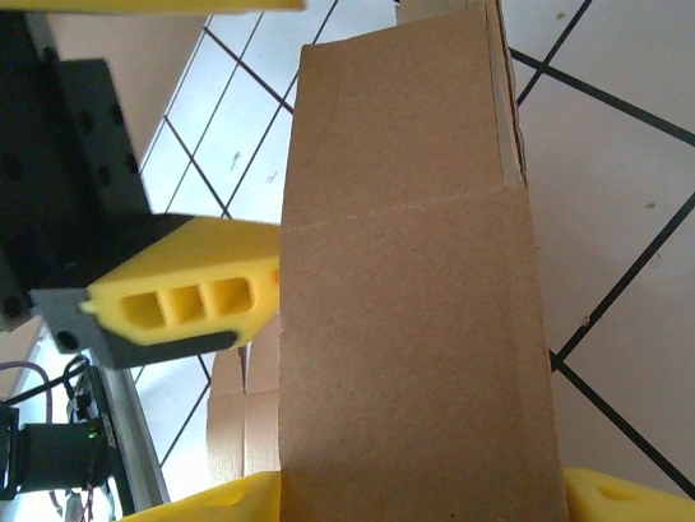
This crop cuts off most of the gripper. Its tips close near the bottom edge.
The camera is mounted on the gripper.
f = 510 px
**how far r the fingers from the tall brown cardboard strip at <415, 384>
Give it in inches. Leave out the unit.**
0.9

